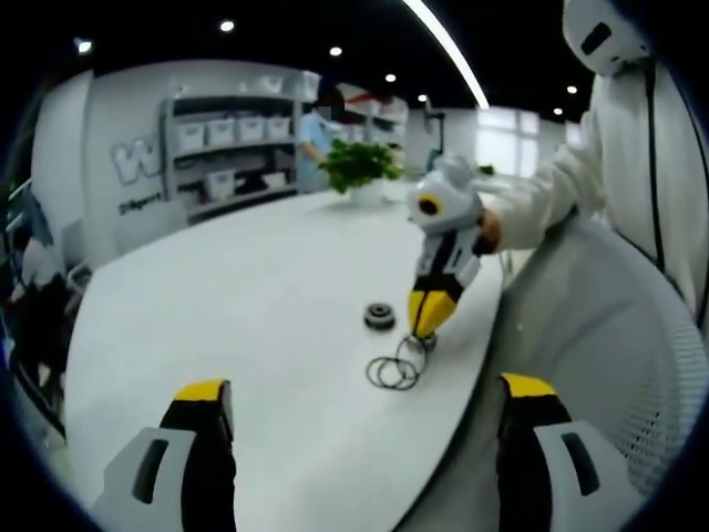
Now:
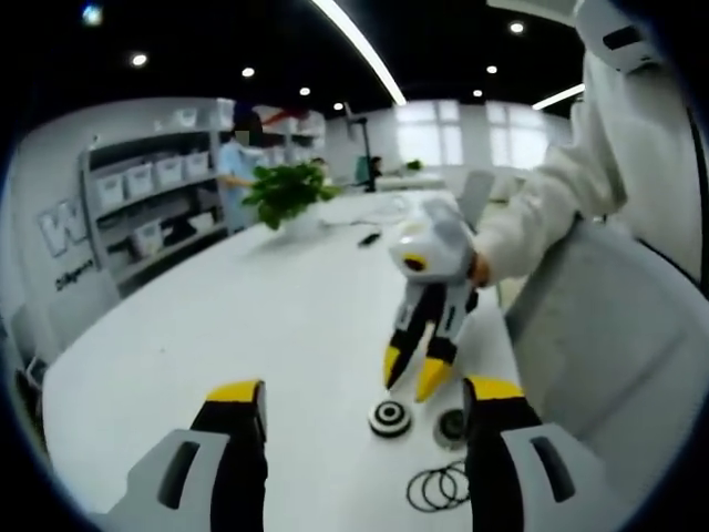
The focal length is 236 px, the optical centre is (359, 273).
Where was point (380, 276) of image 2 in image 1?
[416, 242]
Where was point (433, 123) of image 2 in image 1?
[513, 133]
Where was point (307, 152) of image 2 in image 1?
[386, 136]
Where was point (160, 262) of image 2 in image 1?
[227, 206]
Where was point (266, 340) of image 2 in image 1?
[312, 262]
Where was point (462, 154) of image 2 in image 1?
[535, 170]
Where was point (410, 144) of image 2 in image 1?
[487, 149]
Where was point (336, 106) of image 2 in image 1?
[420, 98]
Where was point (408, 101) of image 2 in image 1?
[490, 106]
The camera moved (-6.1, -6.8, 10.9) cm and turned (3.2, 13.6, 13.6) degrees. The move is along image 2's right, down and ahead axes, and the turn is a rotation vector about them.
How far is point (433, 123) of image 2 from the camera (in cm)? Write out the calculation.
Match in image 1: (513, 133)
Lens distortion: too large to triangulate
Estimated depth: about 408.9 cm
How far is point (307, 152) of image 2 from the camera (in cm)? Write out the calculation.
Match in image 1: (386, 136)
Lens distortion: too large to triangulate
Estimated depth: about 380.8 cm
